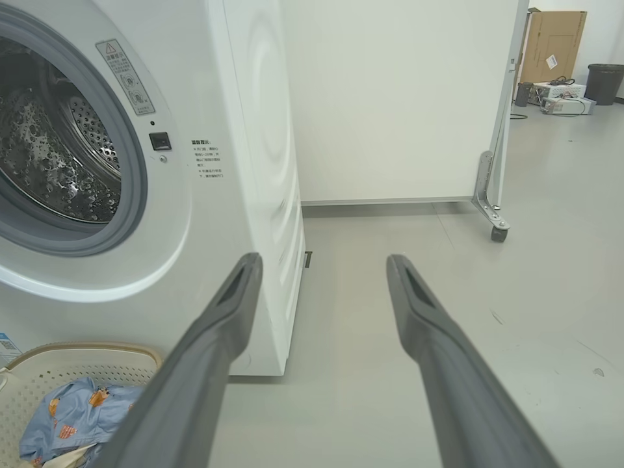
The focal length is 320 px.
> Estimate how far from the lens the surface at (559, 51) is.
2.273 m
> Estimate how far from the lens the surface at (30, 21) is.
0.294 m
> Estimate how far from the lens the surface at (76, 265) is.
0.472 m
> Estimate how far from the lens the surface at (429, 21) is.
0.772 m
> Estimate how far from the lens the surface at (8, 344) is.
0.564 m
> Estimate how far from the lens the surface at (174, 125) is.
0.346 m
